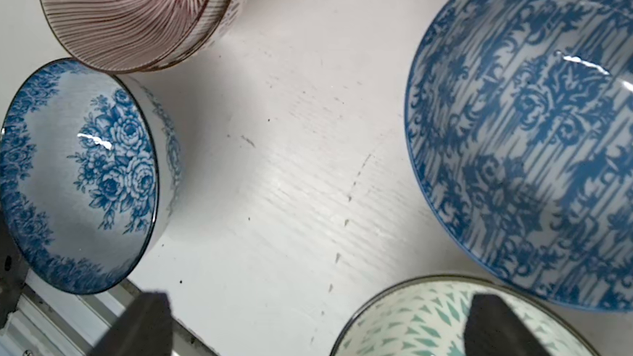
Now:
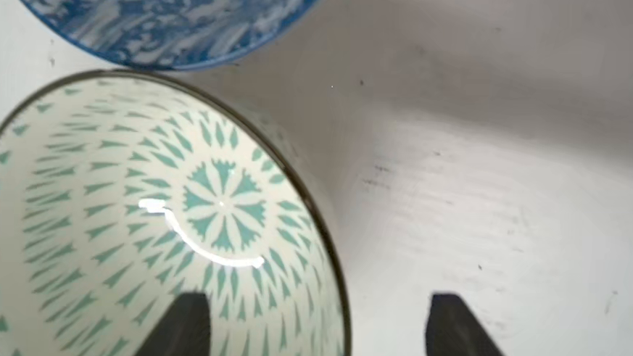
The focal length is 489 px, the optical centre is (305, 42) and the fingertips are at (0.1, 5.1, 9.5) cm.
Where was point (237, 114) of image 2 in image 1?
[594, 352]
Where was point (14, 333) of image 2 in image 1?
out of view
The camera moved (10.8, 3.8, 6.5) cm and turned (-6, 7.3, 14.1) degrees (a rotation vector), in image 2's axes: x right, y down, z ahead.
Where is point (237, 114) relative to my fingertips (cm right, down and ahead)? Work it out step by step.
Same point in image 1: (594, 352)
Lens distortion: small
Corrected for the turn = (594, 352) rotated by (6, -7.3, -14.1) degrees = (556, 205)
Shift in x = 556 - 237 = 319 px
Pixels from centre = 556 - 305 = 251 px
Depth = (focal length * move right - pixels from centre * move ahead) / shift = (489 * 10.8 - 251 * 6.5) / 319 = (5281.2 - 1631.5) / 319 = 3649.7 / 319 = 11.4 cm
Right of the camera = (x - centre x) * depth / focal length = (237 - 305) * 11.4 / 489 = -1.6 cm
Down from the camera = (y - centre y) * depth / focal length = (114 - 42) * 11.4 / 489 = 1.7 cm
From the fingertips = (right, down, depth) - fingertips = (-1.6, 1.7, 11.4) - (0.1, 5.1, 9.5) = (-1.7, -3.4, 1.9) cm
Would closing now pinch that exact spot? no
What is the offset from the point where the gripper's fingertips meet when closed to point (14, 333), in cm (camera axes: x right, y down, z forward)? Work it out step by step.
Same point in image 1: out of view, so can't triangulate
Depth ~ 15.1 cm
Right of the camera ~ -9.1 cm
Down from the camera ~ 8.4 cm
From the fingertips = (right, down, depth) - fingertips = (-9.1, 8.4, 15.1) - (0.1, 5.1, 9.5) = (-9.2, 3.3, 5.6) cm
Would closing now pinch that exact spot? no
